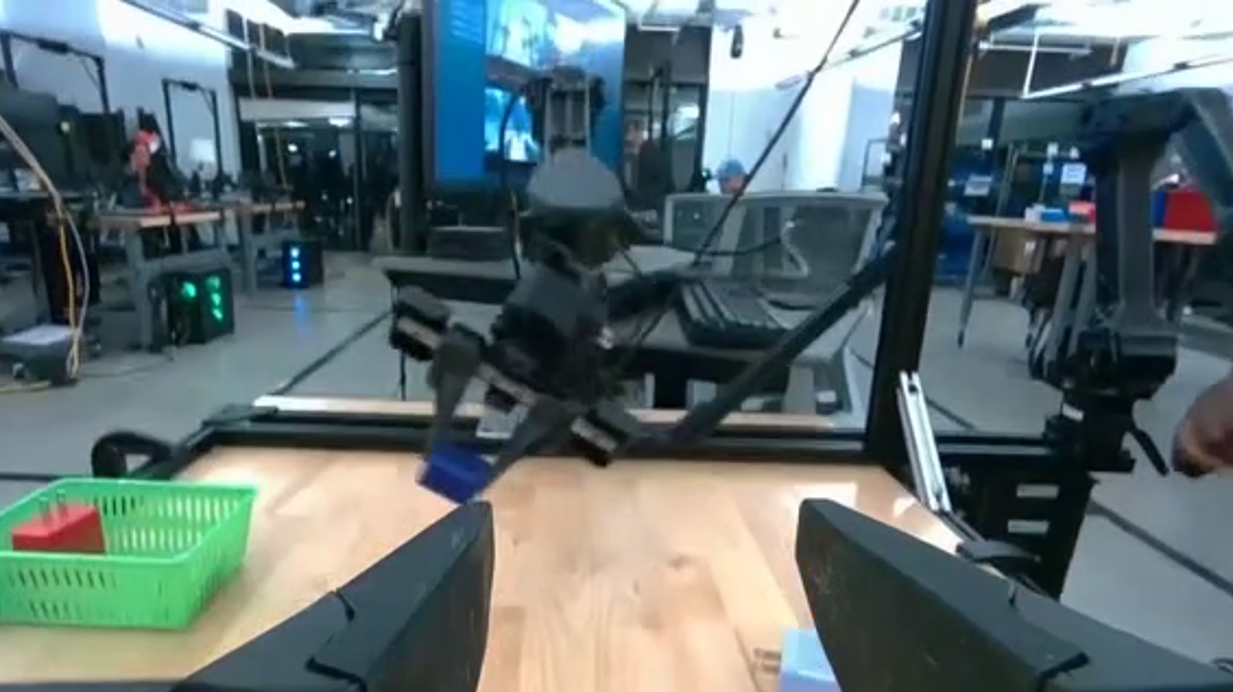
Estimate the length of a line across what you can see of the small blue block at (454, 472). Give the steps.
True span ≈ 3.4 cm
Endpoints: (430, 460), (483, 487)
Span in pixels = √((483 − 430)² + (487 − 460)²) = 59 px
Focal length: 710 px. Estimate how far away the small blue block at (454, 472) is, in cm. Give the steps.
Distance from the camera = focal length × true span ÷ span in pixels = 710 × 3.4 ÷ 59 = 40.9 cm
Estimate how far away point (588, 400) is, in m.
0.480
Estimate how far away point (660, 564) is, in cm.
55.5
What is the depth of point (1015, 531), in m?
0.789
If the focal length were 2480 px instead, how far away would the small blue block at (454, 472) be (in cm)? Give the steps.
Distance from the camera = focal length × true span ÷ span in pixels = 2480 × 3.4 ÷ 59 = 142.9 cm
